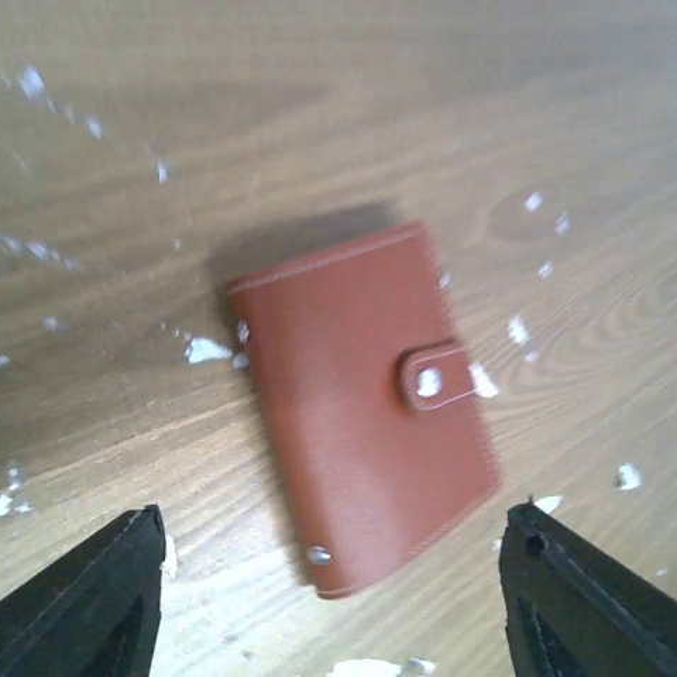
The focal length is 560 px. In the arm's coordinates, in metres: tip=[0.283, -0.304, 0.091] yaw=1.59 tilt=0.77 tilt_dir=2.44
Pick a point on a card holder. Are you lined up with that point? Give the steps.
Card holder: at (358, 356)
Where the gripper would land, going straight down: (185, 487)
Error right in the picture ≈ 0.049 m
Error up in the picture ≈ 0.038 m
Picture right, in the arm's axes = (cos(yaw), sin(yaw)) = (cos(1.59), sin(1.59)) = (-0.019, 1.000)
Picture up, in the arm's axes = (-sin(yaw), cos(yaw)) = (-1.000, -0.019)
Move = error right * picture right + error up * picture up = 0.049 * (-0.019, 1.000) + 0.038 * (-1.000, -0.019) = (-0.039, 0.048) m
Target = tip + move = (0.283, -0.304) + (-0.039, 0.048) = (0.244, -0.256) m
Length of the move = sqrt((-0.039)^2 + 0.048^2) = 0.062 m
Lined up (within 0.02 m)? 0.062 >= 0.02, so no
